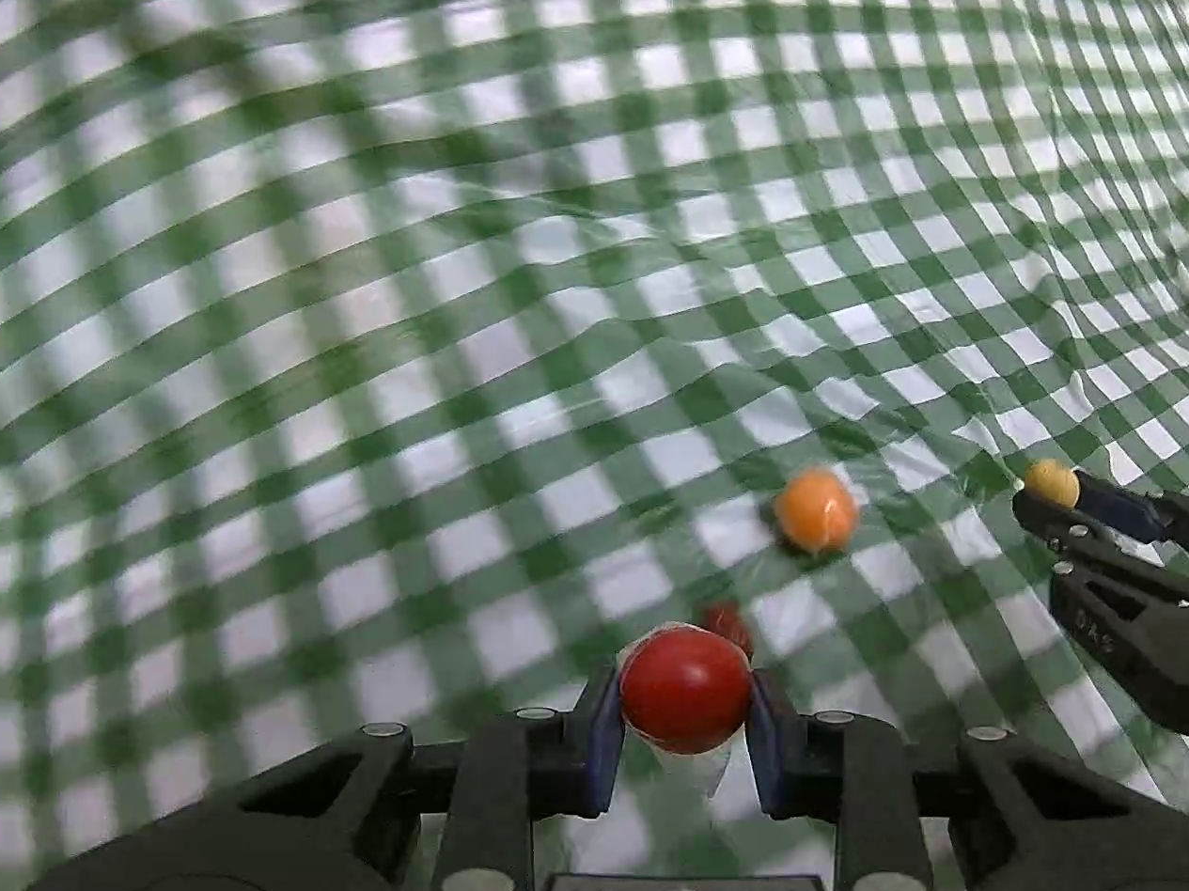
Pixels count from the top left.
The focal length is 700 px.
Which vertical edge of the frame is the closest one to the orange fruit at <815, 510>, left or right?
Right.
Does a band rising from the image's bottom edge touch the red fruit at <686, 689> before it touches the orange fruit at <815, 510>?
Yes.
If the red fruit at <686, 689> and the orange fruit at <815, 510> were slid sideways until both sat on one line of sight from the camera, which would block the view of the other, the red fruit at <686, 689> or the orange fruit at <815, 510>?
The red fruit.
